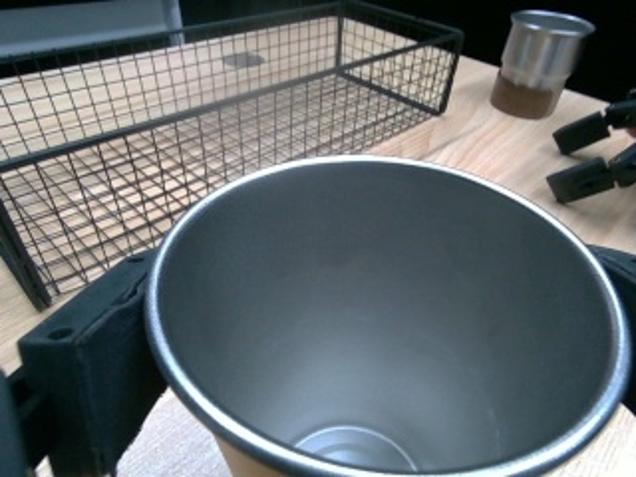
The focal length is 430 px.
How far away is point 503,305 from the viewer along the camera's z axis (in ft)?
0.32

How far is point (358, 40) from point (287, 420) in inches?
22.56

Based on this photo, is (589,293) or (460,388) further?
(460,388)

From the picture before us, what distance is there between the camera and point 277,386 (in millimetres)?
122

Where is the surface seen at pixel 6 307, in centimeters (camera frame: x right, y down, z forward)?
(-15.6, 3.4, 22.1)

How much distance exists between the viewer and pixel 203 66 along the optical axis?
0.49 m

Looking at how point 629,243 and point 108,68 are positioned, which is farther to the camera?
point 108,68

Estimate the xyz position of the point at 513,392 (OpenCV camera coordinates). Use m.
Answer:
(0.042, 0.033, 0.091)

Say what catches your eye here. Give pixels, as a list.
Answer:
- black wire basket [161, 128]

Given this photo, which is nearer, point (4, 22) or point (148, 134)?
point (148, 134)

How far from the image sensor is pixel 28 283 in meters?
0.21

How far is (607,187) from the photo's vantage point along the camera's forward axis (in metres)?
0.29

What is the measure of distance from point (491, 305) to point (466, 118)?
14.50 inches

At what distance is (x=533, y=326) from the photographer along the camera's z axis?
0.09 m

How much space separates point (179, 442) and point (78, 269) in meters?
0.12

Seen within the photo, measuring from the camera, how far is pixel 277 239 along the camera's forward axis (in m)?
0.10

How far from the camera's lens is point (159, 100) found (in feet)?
1.36

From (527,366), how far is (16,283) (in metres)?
0.25
